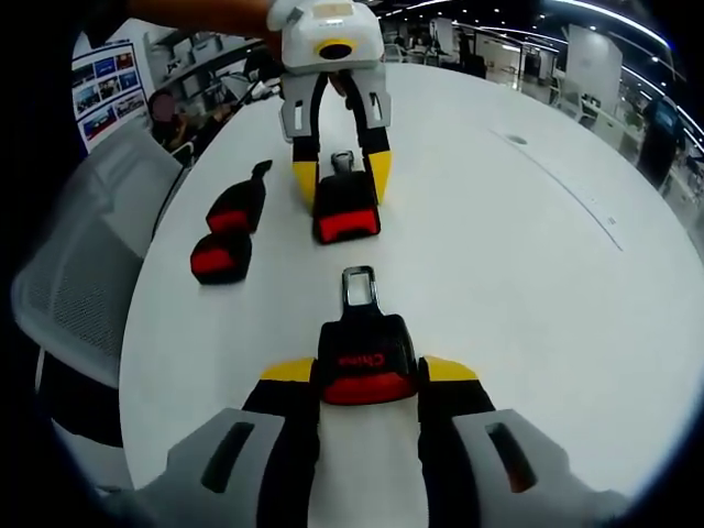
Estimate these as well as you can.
- Report the depth value at the point at column 328, row 250. Give it in cm. Format: JSON
- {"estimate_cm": 18.5}
- Compute the depth of the point at column 194, row 244 in camera coordinates. Give it in cm. Format: JSON
- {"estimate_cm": 21.5}
- How much extra distance from the camera does the point at column 535, row 163 have compared with the point at column 255, row 263 (cm)? Format: JSON
- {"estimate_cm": 6.7}
- How far does the point at column 185, row 218 lie from the point of view of this shot (cm)? Format: JSON
- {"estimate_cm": 25.5}
- I'm wondering how far the point at column 255, row 263 is from the point at column 328, row 250. Give it in cm. Format: JSON
- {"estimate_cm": 6.5}
